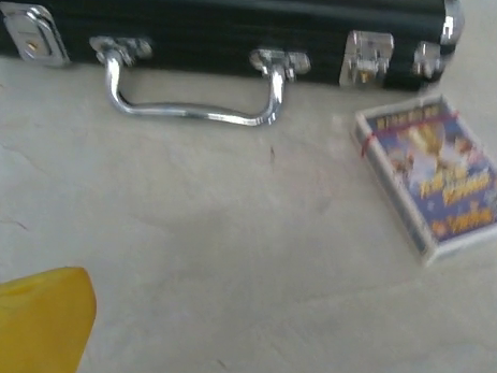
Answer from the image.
Horizontally, the small printed card pack is offset from the gripper to the right.
The handle sits 17.4 centimeters from the gripper's fingertips.
Projected onto the approach axis, the distance from the fingertips to the small printed card pack comes to 11.8 centimeters.
